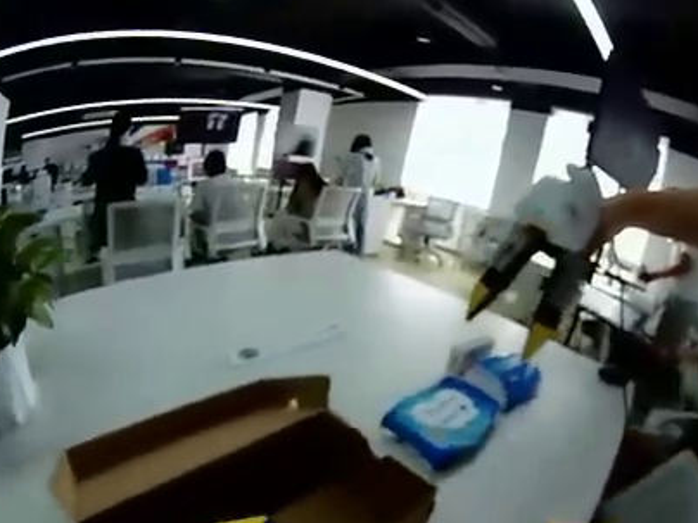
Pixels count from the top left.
Pixel 451,176 and pixel 456,285: which of them is farther from the lens? pixel 451,176
Which one is more distant from the lens: pixel 349,113 or pixel 123,447? pixel 349,113
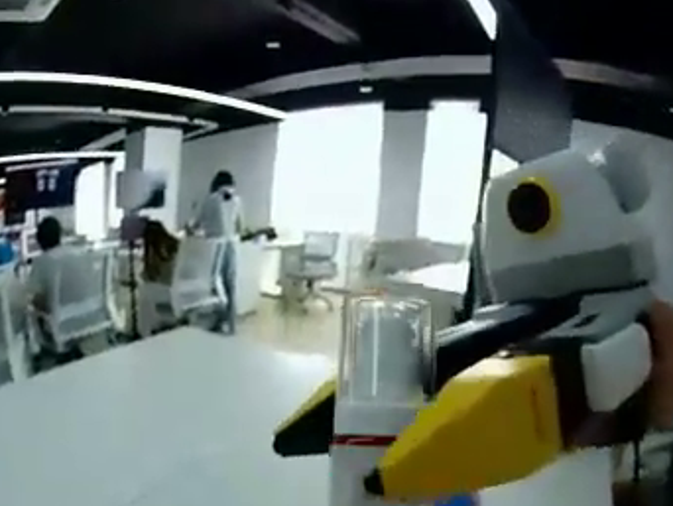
Pixel 376,117 and pixel 461,432: which of them is farther from the lens? pixel 376,117
Which one is more distant from the lens: pixel 154,132 or pixel 402,493? pixel 154,132
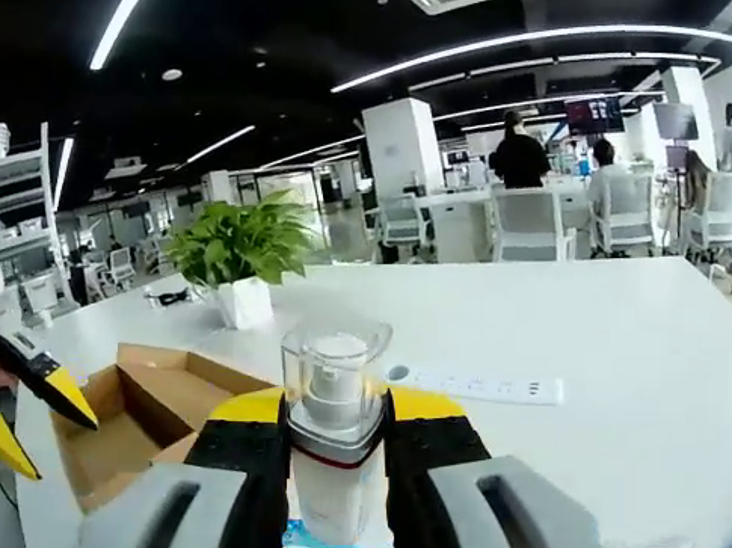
Pixel 433,338 and pixel 388,56: which of them is farther from the lens? pixel 388,56
Which one is more distant from the lens: pixel 474,277 or pixel 245,192? pixel 245,192
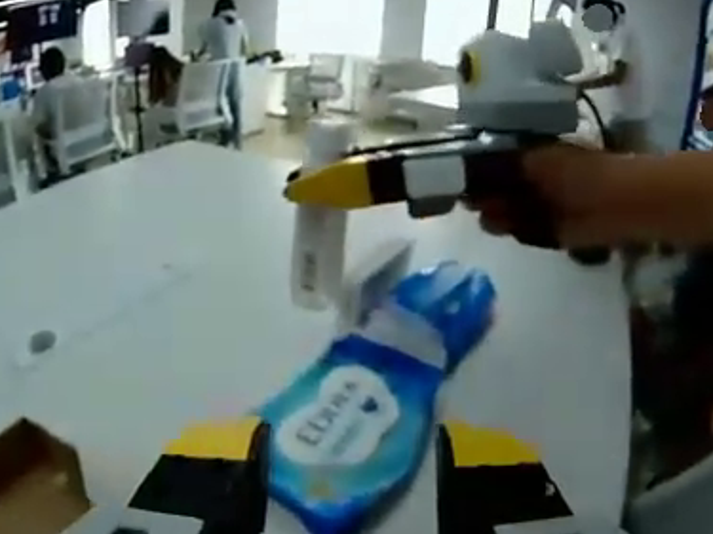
Pixel 88,128 and pixel 537,398: which of them is farther from the lens? pixel 88,128
Which one is more distant from the lens: pixel 280,35 or pixel 466,316? pixel 280,35
